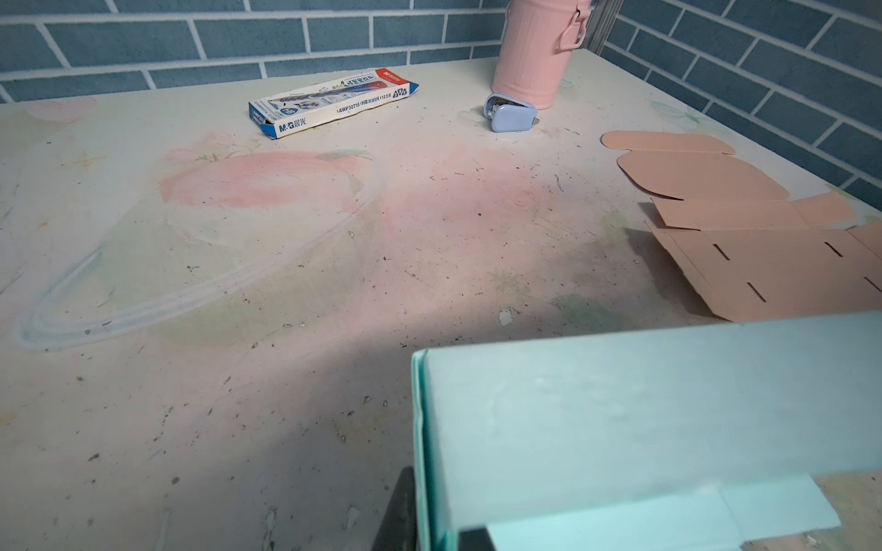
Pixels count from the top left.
<question>jaws right of the small blue sharpener? Write 1 for yes and 0 for no.</question>
<answer>0</answer>
<question>Direction check: does moving the small blue sharpener to the box at (304, 108) mean going left or right in the image?</question>
<answer>left</answer>
<question>Would the gripper's fingertips stop short of the small blue sharpener on a forward move of 150 millimetres? Write 1 for yes and 0 for no.</question>
<answer>1</answer>
